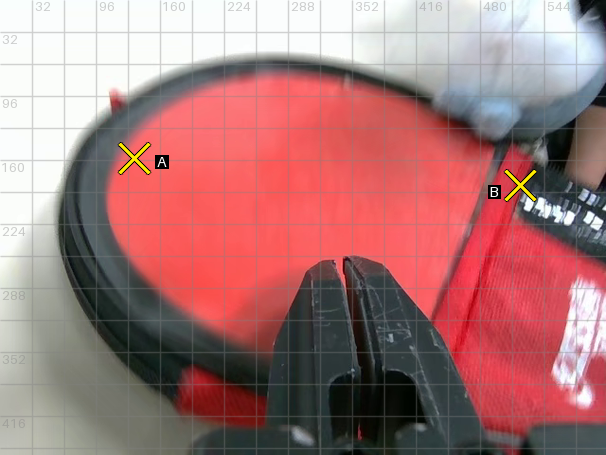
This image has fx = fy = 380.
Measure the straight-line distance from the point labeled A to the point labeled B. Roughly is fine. around 151 millimeters
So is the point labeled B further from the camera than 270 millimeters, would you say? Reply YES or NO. NO
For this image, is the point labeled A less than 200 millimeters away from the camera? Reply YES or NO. YES
